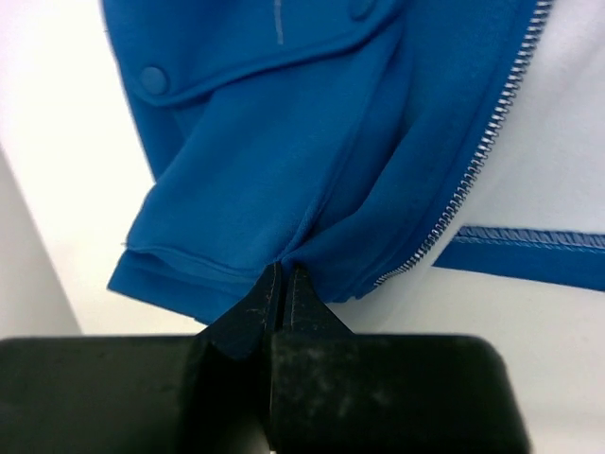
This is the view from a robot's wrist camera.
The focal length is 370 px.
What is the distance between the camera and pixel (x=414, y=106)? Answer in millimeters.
147 millimeters
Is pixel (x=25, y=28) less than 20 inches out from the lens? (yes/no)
yes
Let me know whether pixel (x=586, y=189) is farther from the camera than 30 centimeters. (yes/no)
no
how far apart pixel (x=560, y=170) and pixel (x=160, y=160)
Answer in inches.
8.1 inches
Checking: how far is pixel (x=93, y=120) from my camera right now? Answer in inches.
11.7 inches
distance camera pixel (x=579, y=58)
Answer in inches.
4.9 inches
